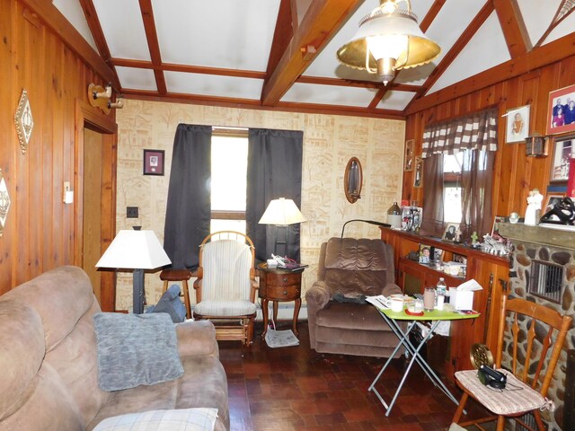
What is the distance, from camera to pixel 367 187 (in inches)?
186

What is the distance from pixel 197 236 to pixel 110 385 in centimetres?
242

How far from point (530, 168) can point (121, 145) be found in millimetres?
3946

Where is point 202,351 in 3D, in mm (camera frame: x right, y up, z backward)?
(-542, -869, -2418)

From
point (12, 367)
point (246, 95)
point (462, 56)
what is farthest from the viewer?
point (246, 95)

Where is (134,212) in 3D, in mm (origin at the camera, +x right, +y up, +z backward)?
(-1721, 35, -4258)

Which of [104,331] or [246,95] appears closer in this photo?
[104,331]

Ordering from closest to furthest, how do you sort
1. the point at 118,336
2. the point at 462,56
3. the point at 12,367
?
the point at 12,367, the point at 118,336, the point at 462,56

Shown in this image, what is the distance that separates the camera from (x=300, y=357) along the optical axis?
350cm

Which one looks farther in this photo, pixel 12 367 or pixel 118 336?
pixel 118 336

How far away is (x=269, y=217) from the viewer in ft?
12.5

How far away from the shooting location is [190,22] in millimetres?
3283

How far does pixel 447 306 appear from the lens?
281 centimetres

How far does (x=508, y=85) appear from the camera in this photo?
311 centimetres

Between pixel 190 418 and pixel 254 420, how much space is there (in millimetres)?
1144

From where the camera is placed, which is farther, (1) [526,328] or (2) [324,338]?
(2) [324,338]

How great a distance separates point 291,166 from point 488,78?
2.16 metres

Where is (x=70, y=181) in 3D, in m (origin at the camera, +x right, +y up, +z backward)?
(-1.65, 0.26, -2.88)

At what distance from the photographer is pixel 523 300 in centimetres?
237

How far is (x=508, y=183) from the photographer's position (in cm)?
306

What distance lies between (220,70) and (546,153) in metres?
2.96

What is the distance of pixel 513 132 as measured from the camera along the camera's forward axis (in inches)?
118

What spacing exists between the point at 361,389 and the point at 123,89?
3.80 meters
